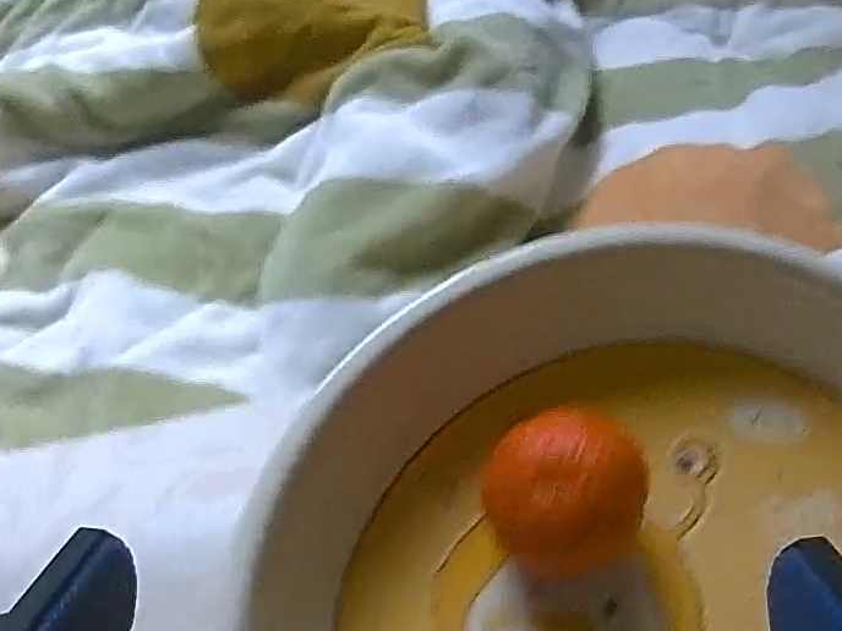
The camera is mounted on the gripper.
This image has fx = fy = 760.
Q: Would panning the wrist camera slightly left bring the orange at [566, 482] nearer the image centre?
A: no
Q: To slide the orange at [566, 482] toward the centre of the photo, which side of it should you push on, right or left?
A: right
